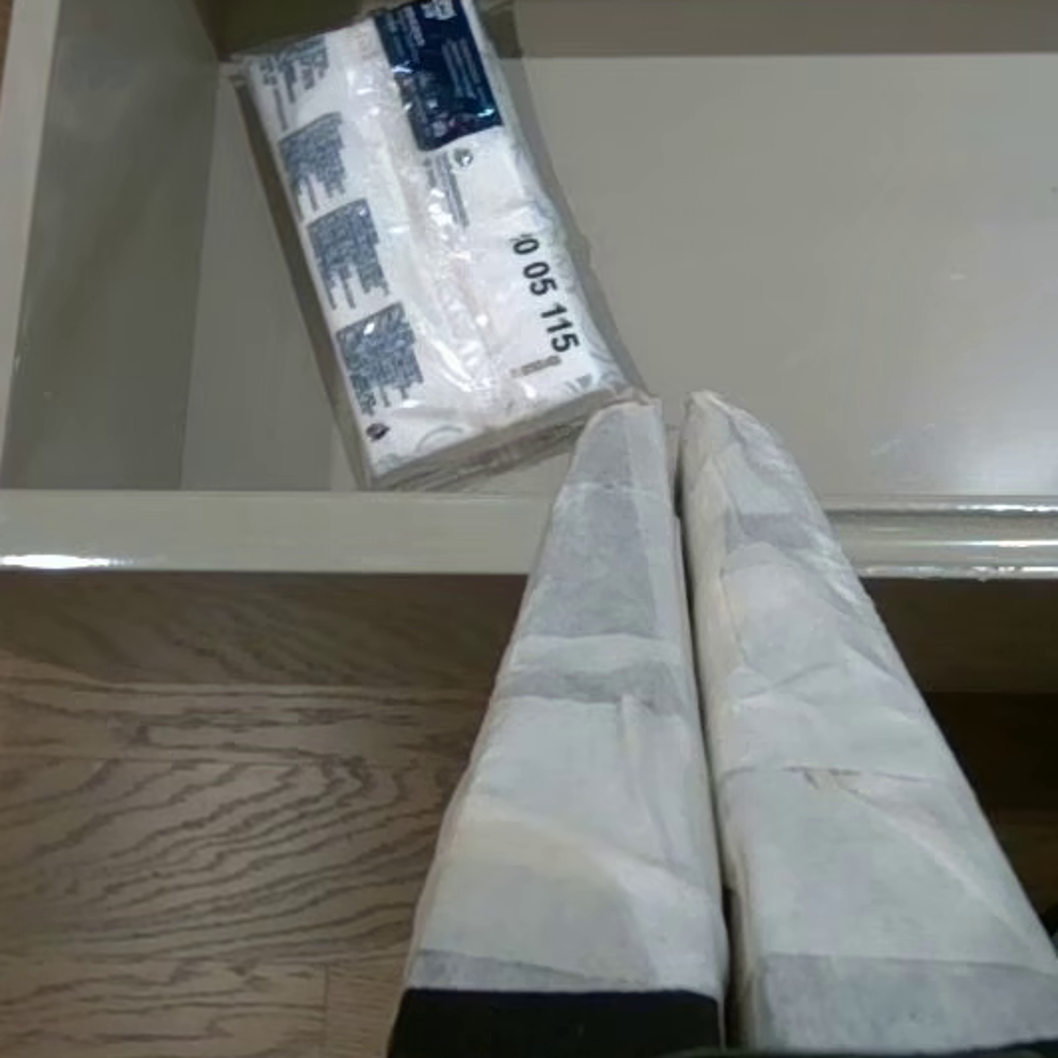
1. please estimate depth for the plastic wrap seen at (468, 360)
I'd estimate 48.9 centimetres.
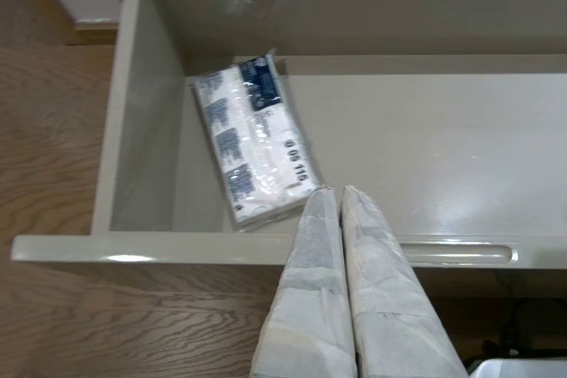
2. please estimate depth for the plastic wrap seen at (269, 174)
I'd estimate 48.7 centimetres.
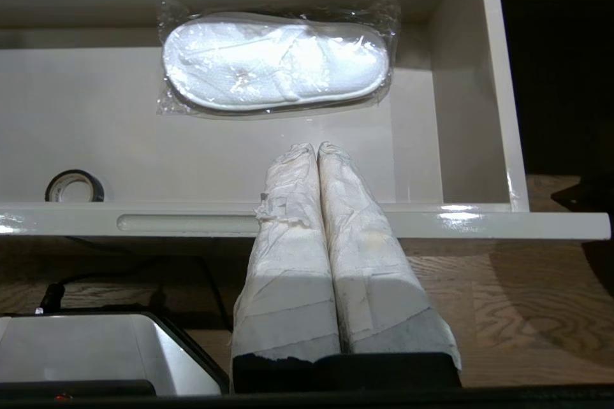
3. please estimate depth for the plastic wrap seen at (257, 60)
I'd estimate 50.0 centimetres.
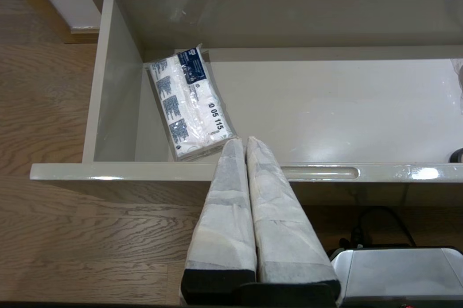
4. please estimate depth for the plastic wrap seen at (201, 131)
I'd estimate 48.7 centimetres.
